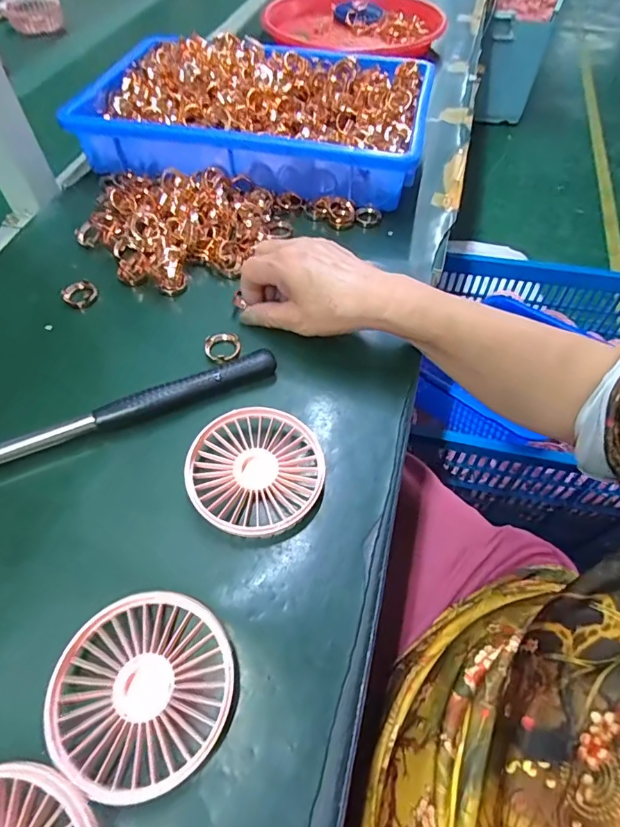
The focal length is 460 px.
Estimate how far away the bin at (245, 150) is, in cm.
51.9
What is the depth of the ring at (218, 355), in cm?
37.1
